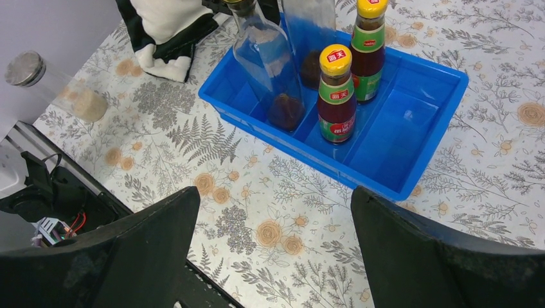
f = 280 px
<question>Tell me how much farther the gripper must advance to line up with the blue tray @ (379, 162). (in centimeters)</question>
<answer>18.9 centimeters</answer>
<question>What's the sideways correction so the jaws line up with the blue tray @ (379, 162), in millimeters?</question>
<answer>162 millimeters right</answer>
